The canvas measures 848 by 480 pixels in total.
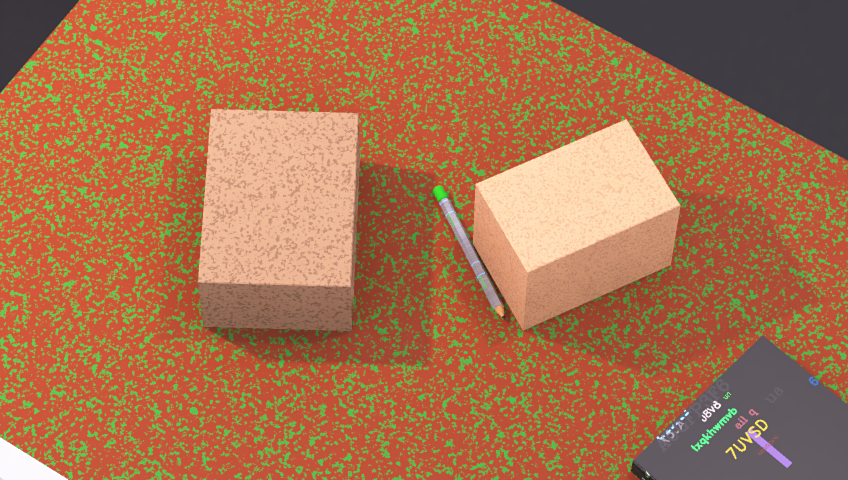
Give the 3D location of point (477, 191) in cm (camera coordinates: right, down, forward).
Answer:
(4.1, -3.7, 227.4)

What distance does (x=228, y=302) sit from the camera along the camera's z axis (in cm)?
227.9

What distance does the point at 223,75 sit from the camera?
7.976ft

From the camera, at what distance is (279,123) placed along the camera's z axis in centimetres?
232.1

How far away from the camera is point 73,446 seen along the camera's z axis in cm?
226.5

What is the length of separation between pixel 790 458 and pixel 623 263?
201 millimetres

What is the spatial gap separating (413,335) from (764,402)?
0.279 meters

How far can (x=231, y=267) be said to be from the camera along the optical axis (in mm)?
2258

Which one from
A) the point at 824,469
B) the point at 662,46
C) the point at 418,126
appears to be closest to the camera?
the point at 824,469

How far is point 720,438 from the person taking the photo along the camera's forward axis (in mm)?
2251

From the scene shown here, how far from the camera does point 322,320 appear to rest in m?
2.300

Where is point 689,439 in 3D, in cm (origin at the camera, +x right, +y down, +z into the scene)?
(20.3, 15.2, 225.0)

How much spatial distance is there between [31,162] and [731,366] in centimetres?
58.9

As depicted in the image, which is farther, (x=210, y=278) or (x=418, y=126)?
(x=418, y=126)

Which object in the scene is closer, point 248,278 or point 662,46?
point 248,278

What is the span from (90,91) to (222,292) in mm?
256

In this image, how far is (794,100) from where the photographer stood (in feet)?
10.741
